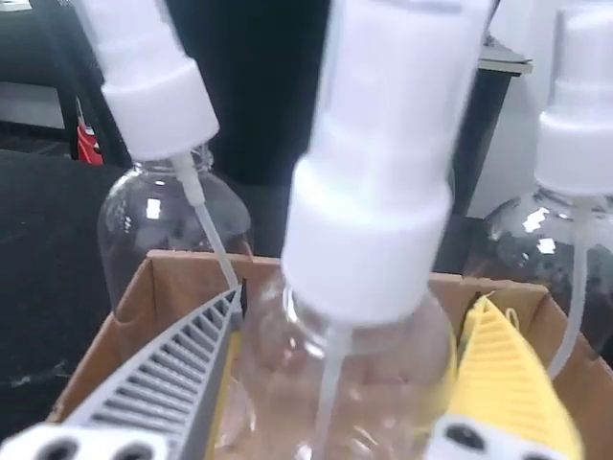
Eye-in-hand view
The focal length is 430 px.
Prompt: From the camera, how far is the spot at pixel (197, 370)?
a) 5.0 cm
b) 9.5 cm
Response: b

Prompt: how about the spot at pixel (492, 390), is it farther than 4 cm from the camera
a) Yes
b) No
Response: a

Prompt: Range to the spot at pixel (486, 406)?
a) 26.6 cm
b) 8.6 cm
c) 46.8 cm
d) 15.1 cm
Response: b

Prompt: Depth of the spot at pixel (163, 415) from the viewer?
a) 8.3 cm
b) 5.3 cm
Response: a

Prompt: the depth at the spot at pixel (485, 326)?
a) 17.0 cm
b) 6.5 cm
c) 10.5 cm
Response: c

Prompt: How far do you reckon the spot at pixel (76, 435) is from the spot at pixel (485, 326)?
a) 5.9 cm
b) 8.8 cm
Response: b

